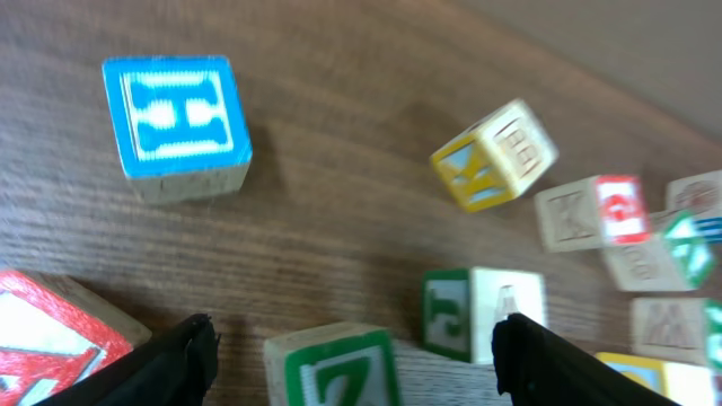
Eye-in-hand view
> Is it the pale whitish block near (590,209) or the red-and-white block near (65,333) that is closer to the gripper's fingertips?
The red-and-white block.
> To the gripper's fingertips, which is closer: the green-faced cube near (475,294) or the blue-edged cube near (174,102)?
The green-faced cube.
